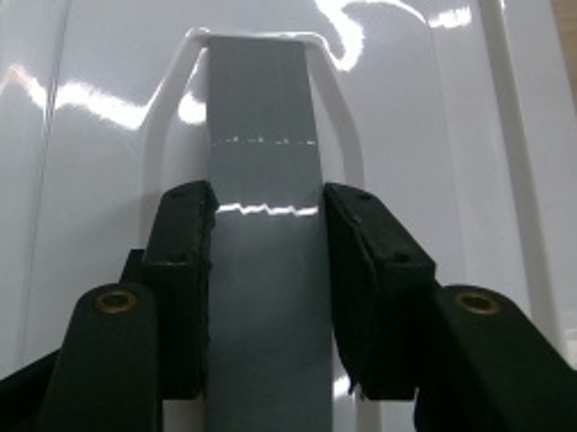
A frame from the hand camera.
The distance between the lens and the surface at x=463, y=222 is 15 centimeters.
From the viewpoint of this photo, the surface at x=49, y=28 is 14 centimeters away.
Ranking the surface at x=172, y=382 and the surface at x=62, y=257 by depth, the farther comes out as the surface at x=62, y=257.
